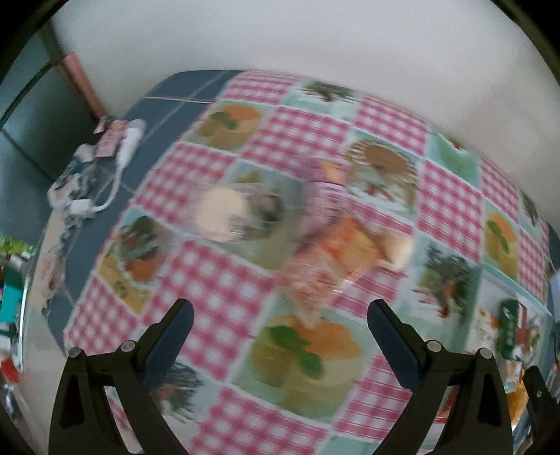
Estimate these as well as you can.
**Question:** Please tell me the depth of the surface at (151, 200) as seen from the camera. Use inches. Number only.
**Answer:** 10

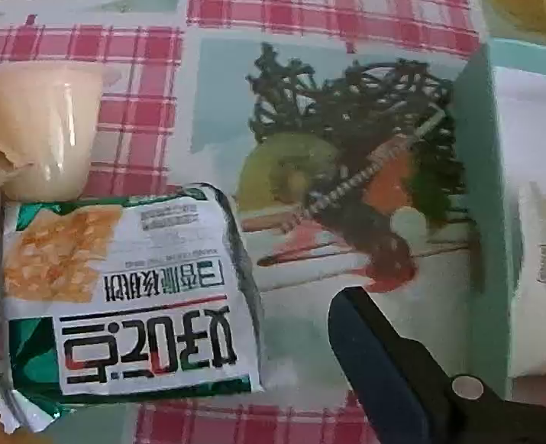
**Question:** Please tell me the depth of the surface at (538, 37) as seen from the camera. Use inches. Number only.
**Answer:** 7

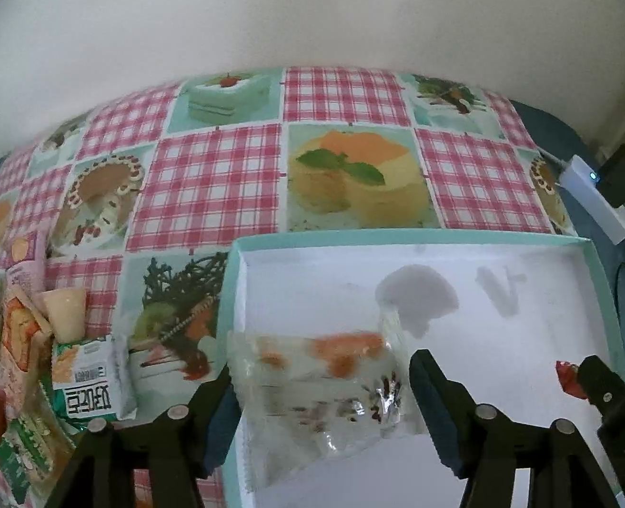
**Question:** Please tell me the depth of the surface at (170, 211) as seen from the camera. Use inches. Number only.
**Answer:** 8

